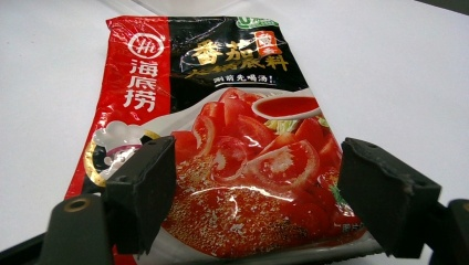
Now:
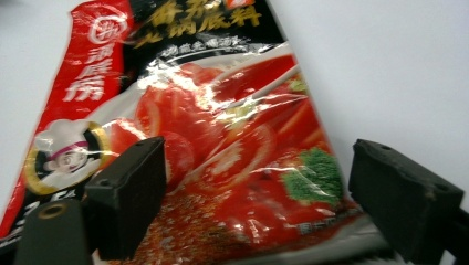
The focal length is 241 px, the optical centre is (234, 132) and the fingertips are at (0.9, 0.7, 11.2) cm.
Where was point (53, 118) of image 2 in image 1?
[111, 119]
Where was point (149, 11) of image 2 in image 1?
[190, 42]
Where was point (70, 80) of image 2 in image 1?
[119, 86]
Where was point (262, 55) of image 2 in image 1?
[293, 93]
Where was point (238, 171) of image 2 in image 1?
[295, 176]
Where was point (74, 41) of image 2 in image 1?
[115, 48]
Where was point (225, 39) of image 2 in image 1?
[262, 76]
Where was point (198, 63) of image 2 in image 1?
[242, 89]
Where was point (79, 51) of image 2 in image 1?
[120, 59]
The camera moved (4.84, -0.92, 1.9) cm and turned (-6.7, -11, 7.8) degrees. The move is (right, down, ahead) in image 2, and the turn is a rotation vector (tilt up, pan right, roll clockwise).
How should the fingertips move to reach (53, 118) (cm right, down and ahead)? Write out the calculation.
Match in image 1: (111, 119)
Lens distortion: small
With the camera's turn undone = (111, 119) rotated by (6.7, 11, -7.8) degrees = (161, 105)
Parallax in x = 161 - 53 = 108 px
Pixels from centre = 161 - 234 = -73 px
Depth = (focal length × move right - pixels from centre × move ahead) / parallax = (241 × 4.84 - (-73) × 1.9) / 108 = (1166.44 - (-138.7)) / 108 = 1305.14 / 108 = 12.1 cm
Right of the camera = (x - centre x) × depth / focal length = (53 - 234) × 12.1 / 241 = -9.1 cm
Down from the camera = (y - centre y) × depth / focal length = (118 - 132) × 12.1 / 241 = -0.7 cm
From the fingertips = (right, down, depth) - fingertips = (-9.1, -0.7, 12.1) - (0.9, 0.7, 11.2) = (-10.0, -1.4, 0.9) cm
Between the fingers? no
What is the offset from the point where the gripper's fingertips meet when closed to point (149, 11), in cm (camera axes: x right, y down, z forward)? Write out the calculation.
Match in image 1: (190, 42)
Lens distortion: small
With the camera's turn undone = (190, 42) rotated by (6.7, 11, -7.8) degrees = (222, 15)
Parallax in x = 222 - 149 = 73 px
Pixels from centre = 222 - 234 = -12 px
Depth = (focal length × move right - pixels from centre × move ahead) / parallax = (241 × 4.84 - (-12) × 1.9) / 73 = (1166.44 - (-22.8)) / 73 = 1189.24 / 73 = 16.3 cm
Right of the camera = (x - centre x) × depth / focal length = (149 - 234) × 16.3 / 241 = -5.7 cm
Down from the camera = (y - centre y) × depth / focal length = (11 - 132) × 16.3 / 241 = -8.2 cm
From the fingertips = (right, down, depth) - fingertips = (-5.7, -8.2, 16.3) - (0.9, 0.7, 11.2) = (-6.6, -8.9, 5.1) cm
Between the fingers? no
